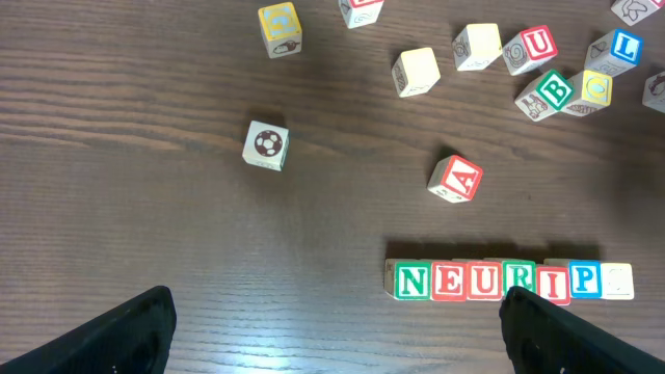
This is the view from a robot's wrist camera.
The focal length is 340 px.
if the hand moves 14 inches straight ahead, does it still fall short of the red-faced cube located at column 458, row 175

no

According to the camera on the gripper, do we move up or down to point at the block located at column 476, row 43?

up

My fingers vs the block located at column 476, row 43: how far apart, left to right, in inches?

4.9 right

Along the gripper's forward direction, how far do the fingertips have left to the block located at column 476, row 43, in inches?

10.0

gripper axis vs the red-faced cube located at column 458, row 175: inside 2 inches?

no

